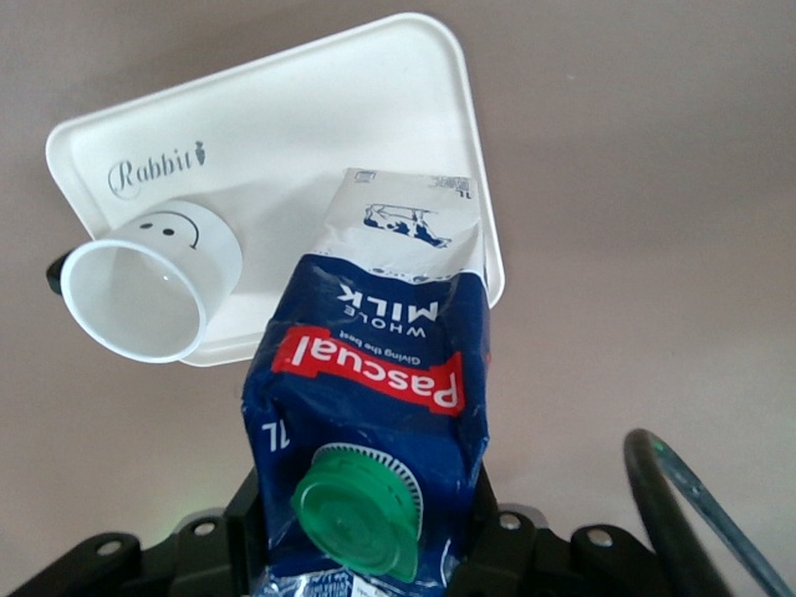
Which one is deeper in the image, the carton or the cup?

the cup

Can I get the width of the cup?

It's about 117 mm across.

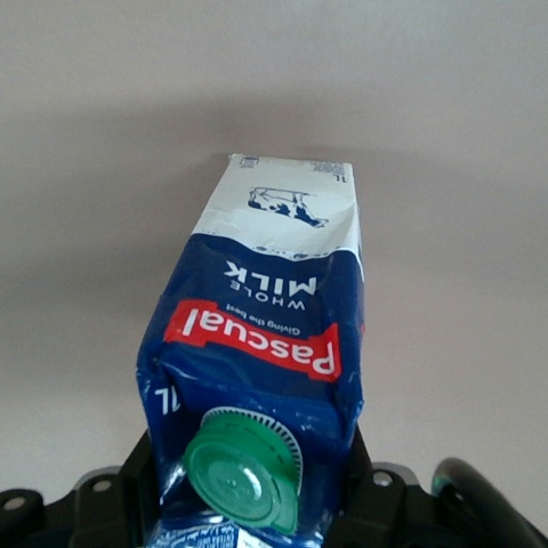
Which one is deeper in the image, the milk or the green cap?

the milk

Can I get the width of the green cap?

It's about 30 mm across.

